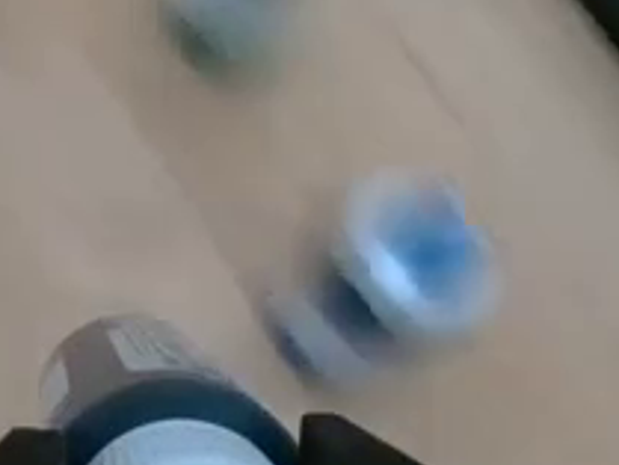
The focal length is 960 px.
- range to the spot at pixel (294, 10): 0.350 metres
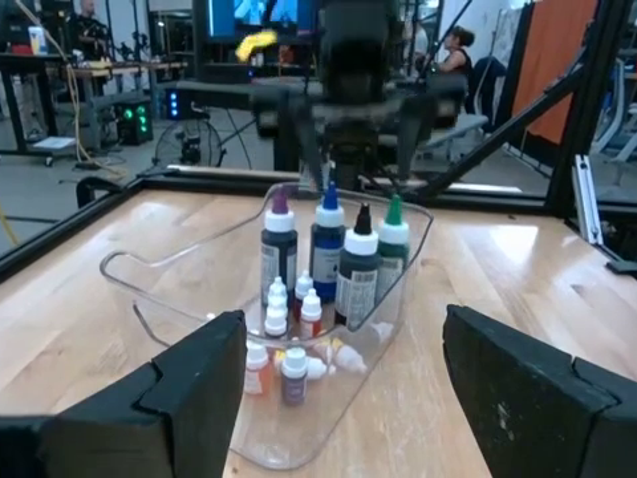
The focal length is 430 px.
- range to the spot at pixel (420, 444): 0.285 metres
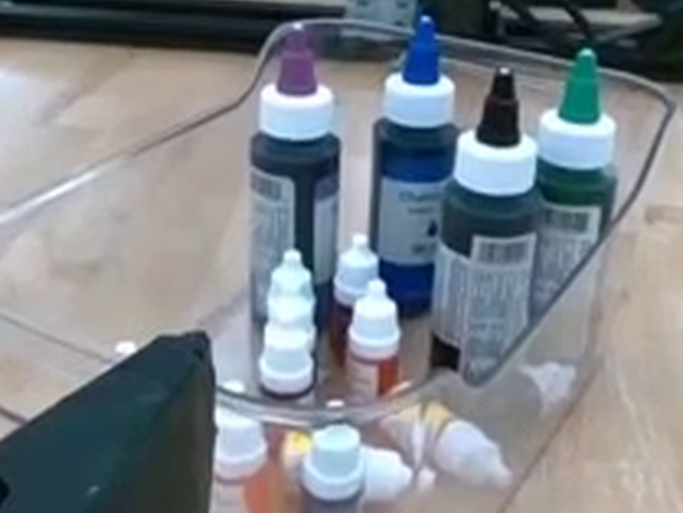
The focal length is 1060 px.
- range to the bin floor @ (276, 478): 0.334 metres
